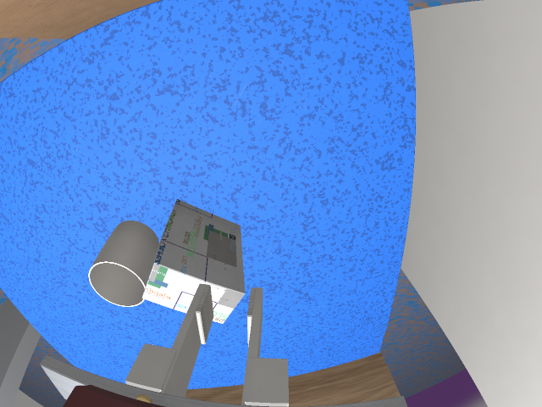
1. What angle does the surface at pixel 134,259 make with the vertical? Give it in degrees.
0
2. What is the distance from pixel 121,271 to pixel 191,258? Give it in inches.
6
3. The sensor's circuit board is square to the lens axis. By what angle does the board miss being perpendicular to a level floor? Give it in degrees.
61
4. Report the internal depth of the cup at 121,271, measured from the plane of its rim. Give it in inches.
3
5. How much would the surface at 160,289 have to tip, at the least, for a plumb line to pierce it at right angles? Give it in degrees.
0
